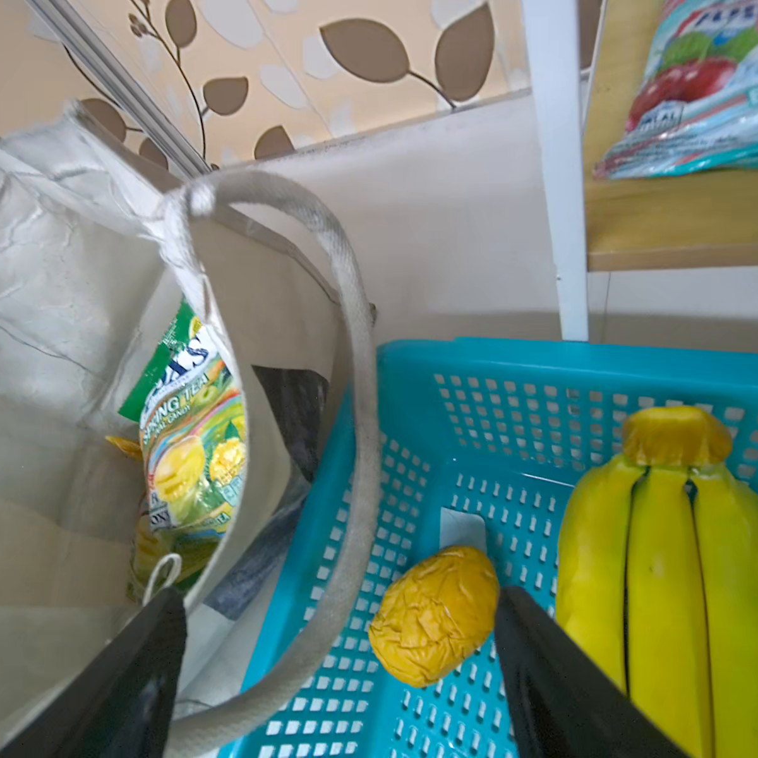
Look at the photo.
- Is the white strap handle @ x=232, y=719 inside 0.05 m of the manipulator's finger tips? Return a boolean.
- False
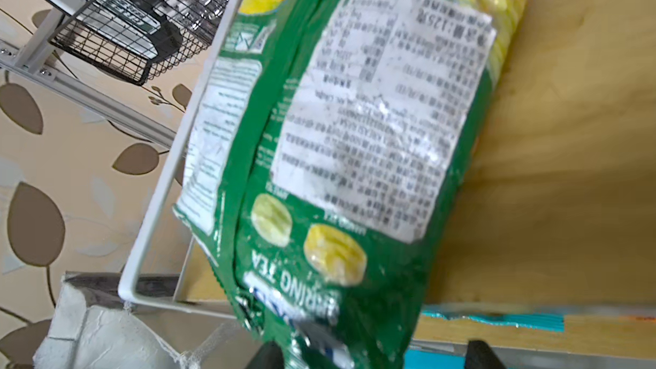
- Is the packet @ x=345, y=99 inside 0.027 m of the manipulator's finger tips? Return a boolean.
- False
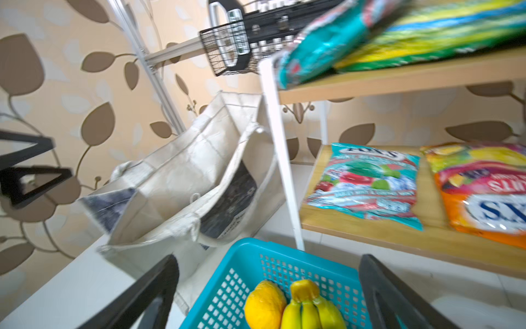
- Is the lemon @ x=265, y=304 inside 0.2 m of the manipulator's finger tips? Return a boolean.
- False
